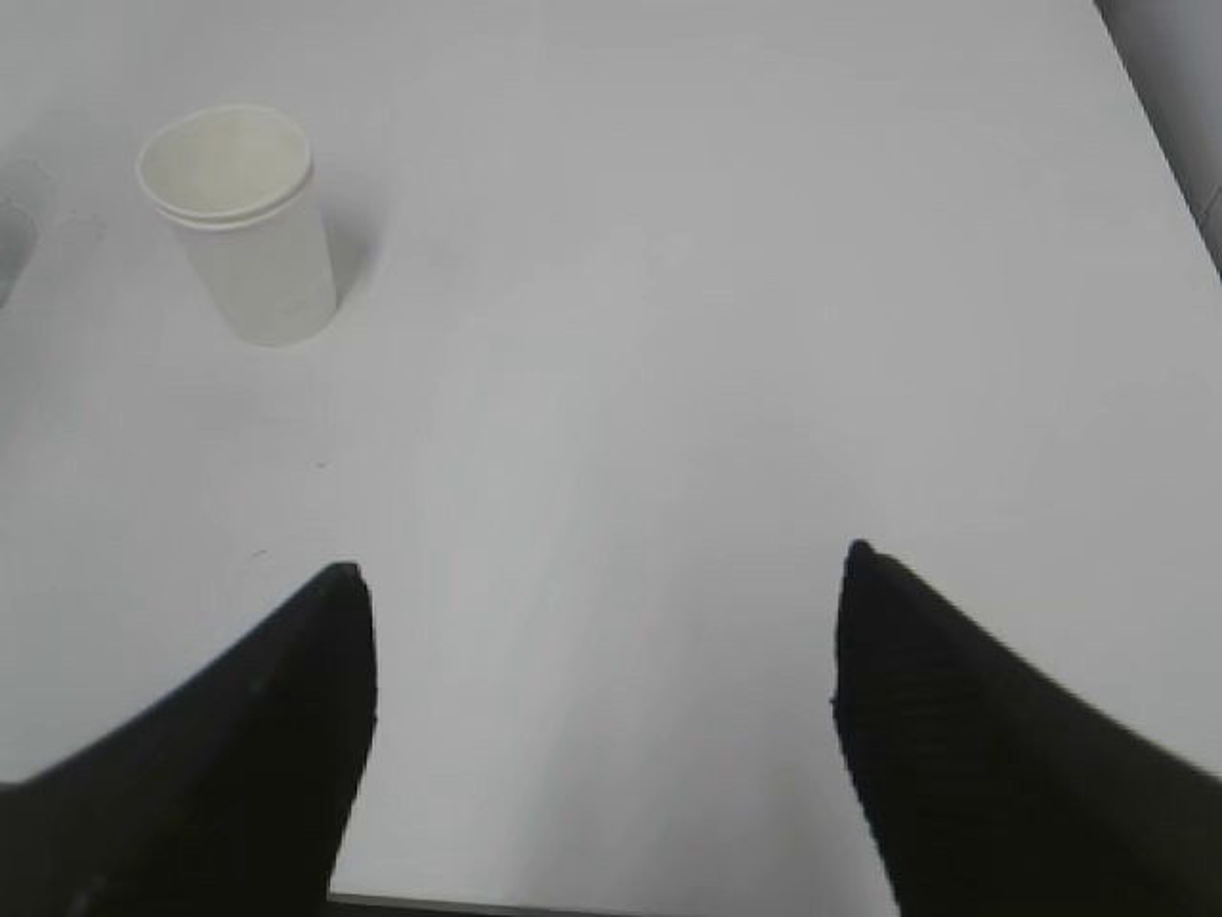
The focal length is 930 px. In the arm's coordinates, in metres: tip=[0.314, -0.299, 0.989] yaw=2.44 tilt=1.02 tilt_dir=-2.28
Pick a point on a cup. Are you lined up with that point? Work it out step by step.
Cup: pixel (239, 218)
Going straight down, the gripper lands at: (580, 888)
Error right in the image ≈ -0.139 m
Error up in the image ≈ 0.237 m
Image right, in the arm's axes = (cos(yaw), sin(yaw)) = (cos(2.44), sin(2.44)) = (-0.764, 0.645)
Image up, in the arm's axes = (-sin(yaw), cos(yaw)) = (-0.645, -0.764)
Move = error right × image right + error up × image up = -0.139 × (-0.764, 0.645) + 0.237 × (-0.645, -0.764) = (-0.047, -0.271) m
Target = tip + move = (0.314, -0.299) + (-0.047, -0.271) = (0.267, -0.570) m
Distance to move = √((-0.047)² + (-0.271)²) = 0.275 m
Lined up (within 0.02 m)? 0.275 ≥ 0.02, so no
